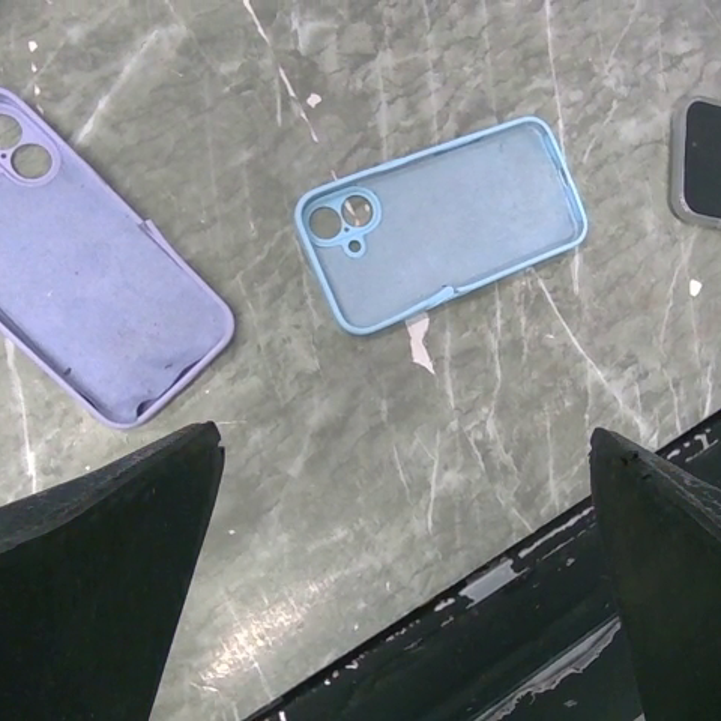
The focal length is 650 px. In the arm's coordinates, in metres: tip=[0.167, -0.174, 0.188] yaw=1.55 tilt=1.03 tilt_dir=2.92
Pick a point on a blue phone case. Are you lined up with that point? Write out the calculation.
Blue phone case: at (427, 226)
Spot straight below the gripper: (303, 435)
Offset right in the picture: about 0.061 m
Offset up in the picture: about 0.111 m
Picture right, in the arm's axes = (cos(yaw), sin(yaw)) = (cos(1.55), sin(1.55)) = (0.021, 1.000)
Picture up, in the arm's axes = (-sin(yaw), cos(yaw)) = (-1.000, 0.021)
Move = offset right * picture right + offset up * picture up = 0.061 * (0.021, 1.000) + 0.111 * (-1.000, 0.021) = (-0.110, 0.063) m
Target = tip + move = (0.167, -0.174) + (-0.110, 0.063) = (0.057, -0.111) m
Length of the move = sqrt((-0.110)^2 + 0.063^2) = 0.127 m
Lined up (within 0.02 m)? 0.127 >= 0.02, so no
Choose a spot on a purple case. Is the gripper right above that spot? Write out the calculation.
Purple case: at (69, 271)
Spot straight below the gripper: (303, 435)
Offset right in the picture: about -0.107 m
Offset up in the picture: about 0.073 m
Picture right, in the arm's axes = (cos(yaw), sin(yaw)) = (cos(1.55), sin(1.55)) = (0.021, 1.000)
Picture up, in the arm's axes = (-sin(yaw), cos(yaw)) = (-1.000, 0.021)
Move = offset right * picture right + offset up * picture up = -0.107 * (0.021, 1.000) + 0.073 * (-1.000, 0.021) = (-0.075, -0.105) m
Target = tip + move = (0.167, -0.174) + (-0.075, -0.105) = (0.092, -0.279) m
Length of the move = sqrt((-0.075)^2 + (-0.105)^2) = 0.129 m
Lined up (within 0.02 m)? 0.129 >= 0.02, so no
